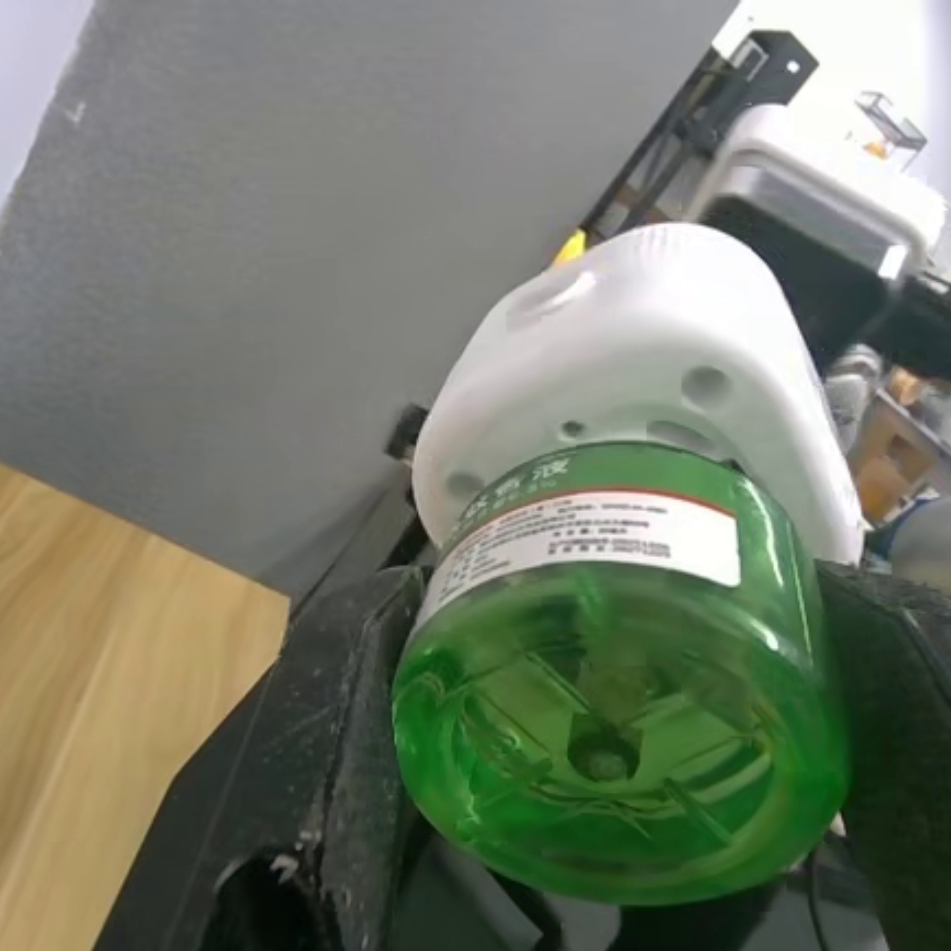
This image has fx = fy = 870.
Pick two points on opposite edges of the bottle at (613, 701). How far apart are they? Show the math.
Actual size ≈ 4.9 cm
Opposite edges: (566, 452), (653, 906)
Apparent size = √((653 − 566)² + (906 − 452)²) = 462 px
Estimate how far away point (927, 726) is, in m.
0.07
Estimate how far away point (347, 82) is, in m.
0.64
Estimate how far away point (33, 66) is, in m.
0.55
